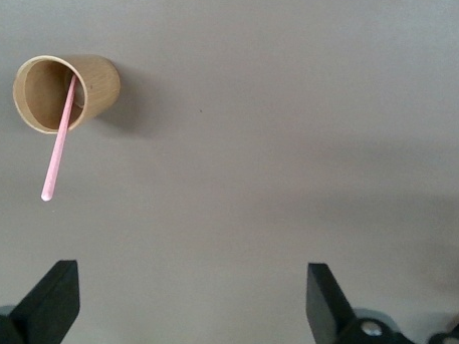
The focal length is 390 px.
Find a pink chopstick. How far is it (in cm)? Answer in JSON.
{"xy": [53, 168], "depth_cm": 36.6}
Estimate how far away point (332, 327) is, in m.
0.115
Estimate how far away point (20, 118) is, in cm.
53.6
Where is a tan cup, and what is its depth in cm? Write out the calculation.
Position in the image: (42, 81)
Endpoints: (13, 94), (118, 94)
Span in the image = 118 - 13 = 105 px
Actual span ~ 12.5 cm
Distance from the camera = focal length * actual span / span in the image = 390 * 12.5 / 105 = 46.4 cm
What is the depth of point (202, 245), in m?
0.576
